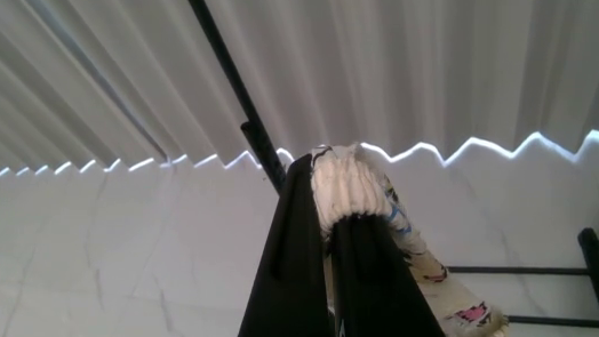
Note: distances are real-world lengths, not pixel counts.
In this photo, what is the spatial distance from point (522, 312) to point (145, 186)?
1594 millimetres

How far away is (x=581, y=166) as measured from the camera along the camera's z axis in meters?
1.247

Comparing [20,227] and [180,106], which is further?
[20,227]

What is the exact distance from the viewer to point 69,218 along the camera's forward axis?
1.785 m

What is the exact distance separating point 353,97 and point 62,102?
4.350ft

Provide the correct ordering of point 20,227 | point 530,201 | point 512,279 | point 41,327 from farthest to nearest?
point 20,227 → point 41,327 → point 530,201 → point 512,279

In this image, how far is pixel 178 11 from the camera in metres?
1.186

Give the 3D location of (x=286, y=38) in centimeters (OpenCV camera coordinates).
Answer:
(-4.4, -42.5, 121.2)

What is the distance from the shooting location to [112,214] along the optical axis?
172.7cm

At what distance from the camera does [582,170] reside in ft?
4.052

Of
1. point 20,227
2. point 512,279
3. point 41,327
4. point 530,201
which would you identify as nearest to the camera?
point 512,279

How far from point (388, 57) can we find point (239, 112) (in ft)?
2.012

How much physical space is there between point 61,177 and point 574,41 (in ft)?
7.666

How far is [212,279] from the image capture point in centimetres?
136.6

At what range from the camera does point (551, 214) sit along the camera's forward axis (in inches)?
46.32

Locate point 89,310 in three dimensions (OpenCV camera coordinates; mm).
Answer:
(-843, 571, 1427)

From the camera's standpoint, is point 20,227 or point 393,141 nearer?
point 393,141

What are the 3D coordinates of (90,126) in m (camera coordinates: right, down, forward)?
(-1.011, -0.204, 1.745)

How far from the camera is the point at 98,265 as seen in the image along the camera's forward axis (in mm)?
1555

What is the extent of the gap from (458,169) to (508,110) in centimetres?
25.9

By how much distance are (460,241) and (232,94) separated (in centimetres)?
96.3

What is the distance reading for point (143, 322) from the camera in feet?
4.351
